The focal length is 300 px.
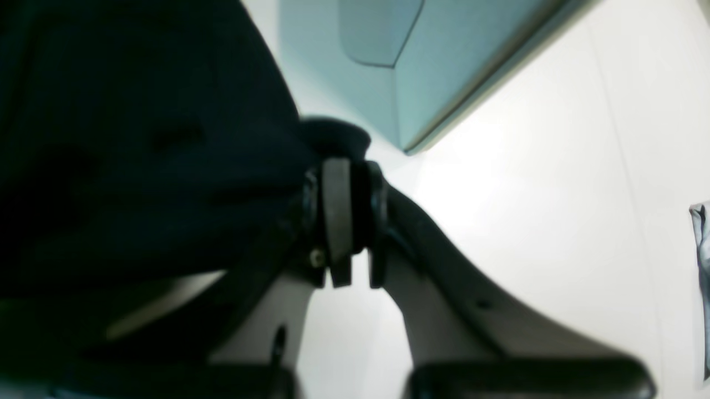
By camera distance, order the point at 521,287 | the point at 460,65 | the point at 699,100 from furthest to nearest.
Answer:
1. the point at 699,100
2. the point at 521,287
3. the point at 460,65

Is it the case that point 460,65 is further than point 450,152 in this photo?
No

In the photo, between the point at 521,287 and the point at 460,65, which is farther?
the point at 521,287

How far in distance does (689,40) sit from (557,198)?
42.5 cm

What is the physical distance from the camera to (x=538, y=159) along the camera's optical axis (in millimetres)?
351

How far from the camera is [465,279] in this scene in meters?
0.064

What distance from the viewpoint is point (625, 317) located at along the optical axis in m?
0.333

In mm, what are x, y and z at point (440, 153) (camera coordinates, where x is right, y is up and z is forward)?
(89, 49, 322)

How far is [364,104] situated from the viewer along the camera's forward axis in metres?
0.313

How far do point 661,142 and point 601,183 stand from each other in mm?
141

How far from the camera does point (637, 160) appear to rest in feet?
1.277

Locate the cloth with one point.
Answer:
(138,138)

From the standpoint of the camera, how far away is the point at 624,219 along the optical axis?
1.189 ft

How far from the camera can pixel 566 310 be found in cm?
31.7

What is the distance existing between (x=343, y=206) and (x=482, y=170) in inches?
10.80

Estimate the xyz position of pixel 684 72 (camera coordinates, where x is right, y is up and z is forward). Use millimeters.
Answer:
(506, 196, 457)

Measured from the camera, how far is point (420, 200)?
0.999ft

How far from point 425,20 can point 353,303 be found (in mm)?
254
